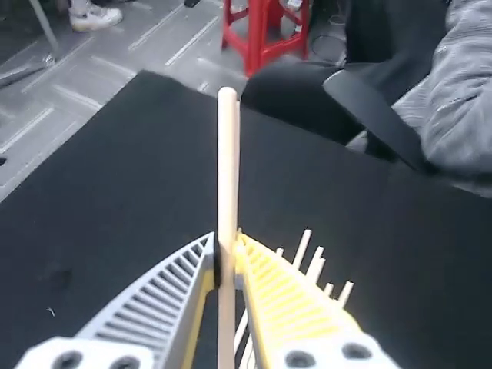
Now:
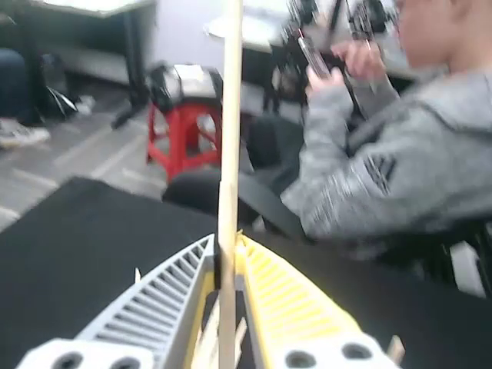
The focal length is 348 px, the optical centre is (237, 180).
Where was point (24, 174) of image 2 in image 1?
[100, 60]
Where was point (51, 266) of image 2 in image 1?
[119, 184]
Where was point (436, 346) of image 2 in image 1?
out of view
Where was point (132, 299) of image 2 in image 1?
on the gripper
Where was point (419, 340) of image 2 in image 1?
out of view
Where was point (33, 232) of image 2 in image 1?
[99, 141]
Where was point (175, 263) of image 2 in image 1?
on the gripper
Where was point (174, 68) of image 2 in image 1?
out of view
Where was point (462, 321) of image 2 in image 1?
out of view
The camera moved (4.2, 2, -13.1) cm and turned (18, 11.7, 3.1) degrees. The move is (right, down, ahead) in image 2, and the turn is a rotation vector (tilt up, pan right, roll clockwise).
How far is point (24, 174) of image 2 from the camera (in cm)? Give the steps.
Match in image 1: (100, 60)
Lens distortion: small
With the camera's turn undone = (100, 60) rotated by (-18, -11.7, -3.1) degrees = (16, 177)
Parallax in x = 16 - 24 = -8 px, too small to triangulate
Estimated depth ≈ 169.3 cm
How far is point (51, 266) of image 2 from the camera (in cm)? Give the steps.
Match in image 1: (119, 184)
Lens distortion: small
With the camera's turn undone = (119, 184) rotated by (-18, -11.7, -3.1) degrees = (25, 314)
Parallax in y = 314 - 266 = 48 px
Pixels from centre = 314 - 180 = 134 px
Depth = (focal length · move down - pixels from centre · move ahead) / parallax = (348 · 2 - 134 · (-13.1)) / 48 = (696 - (-1755.4)) / 48 = 2451.4 / 48 = 51.1 cm
